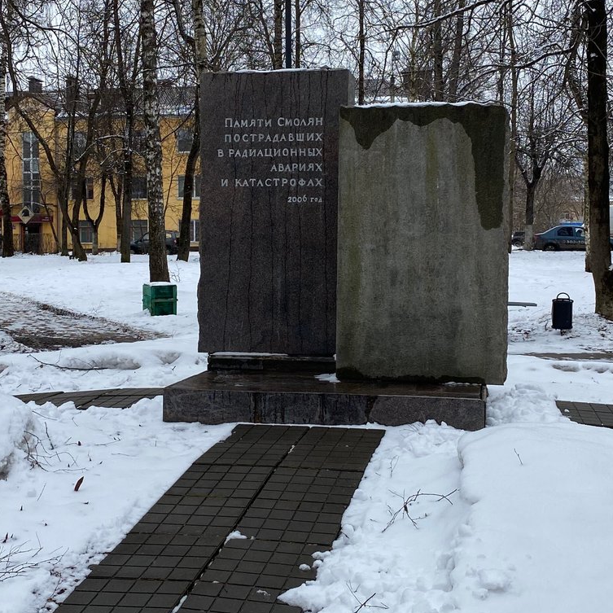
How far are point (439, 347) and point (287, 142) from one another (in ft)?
6.93

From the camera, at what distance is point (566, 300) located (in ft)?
43.5

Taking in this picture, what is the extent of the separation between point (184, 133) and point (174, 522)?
57.3m

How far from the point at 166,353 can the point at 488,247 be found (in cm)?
432

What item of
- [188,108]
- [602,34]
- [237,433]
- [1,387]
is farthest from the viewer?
[188,108]

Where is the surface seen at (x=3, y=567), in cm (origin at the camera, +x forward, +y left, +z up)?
(429, 138, -118)

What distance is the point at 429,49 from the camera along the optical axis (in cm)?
1385

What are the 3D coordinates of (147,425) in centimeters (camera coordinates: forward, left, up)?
(694, 117, -87)

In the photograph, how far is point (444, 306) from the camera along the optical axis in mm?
7163

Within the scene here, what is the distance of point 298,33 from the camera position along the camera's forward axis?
735 inches

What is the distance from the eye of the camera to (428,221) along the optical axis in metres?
7.07

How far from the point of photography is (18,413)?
609 cm

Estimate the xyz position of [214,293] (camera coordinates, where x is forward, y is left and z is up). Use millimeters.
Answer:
(7967, 778, 111)

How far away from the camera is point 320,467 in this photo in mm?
5816

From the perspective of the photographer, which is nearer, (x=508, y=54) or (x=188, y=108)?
(x=508, y=54)

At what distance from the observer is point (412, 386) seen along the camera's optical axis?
23.5ft

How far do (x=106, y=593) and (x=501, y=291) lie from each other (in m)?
4.05

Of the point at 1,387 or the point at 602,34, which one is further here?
the point at 602,34

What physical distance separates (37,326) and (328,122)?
928 cm

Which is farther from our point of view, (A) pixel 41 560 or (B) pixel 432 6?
(B) pixel 432 6

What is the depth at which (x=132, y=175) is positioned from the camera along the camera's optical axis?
33603 mm

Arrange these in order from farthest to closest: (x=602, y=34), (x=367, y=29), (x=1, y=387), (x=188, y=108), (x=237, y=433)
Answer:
(x=188, y=108) > (x=367, y=29) > (x=602, y=34) > (x=1, y=387) > (x=237, y=433)

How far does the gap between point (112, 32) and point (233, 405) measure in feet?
82.3
